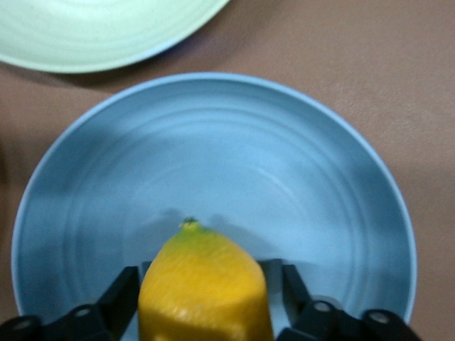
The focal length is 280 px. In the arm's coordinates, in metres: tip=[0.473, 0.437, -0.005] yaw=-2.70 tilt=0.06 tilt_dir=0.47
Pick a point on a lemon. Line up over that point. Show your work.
Lemon: at (204, 290)
Where the gripper would land: (211, 271)
Gap right in the image ≈ 0.004 m
Gap up in the image ≈ 0.019 m (as if seen from straight overhead; perspective puts the point's pixel below the landing spot)
Image right, in the arm's axes = (cos(yaw), sin(yaw)) = (cos(-2.70), sin(-2.70)) = (-0.904, -0.427)
Image up, in the arm's axes = (-sin(yaw), cos(yaw)) = (0.427, -0.904)
Move = gap right × image right + gap up × image up = 0.004 × (-0.904, -0.427) + 0.019 × (0.427, -0.904) = (0.004, -0.019) m
Goal = tip + move = (0.473, 0.437) + (0.004, -0.019) = (0.477, 0.418) m
Length of the move = √(0.004² + (-0.019)²) = 0.019 m
Already lined up (within 0.02 m)? 0.019 < 0.02, so yes
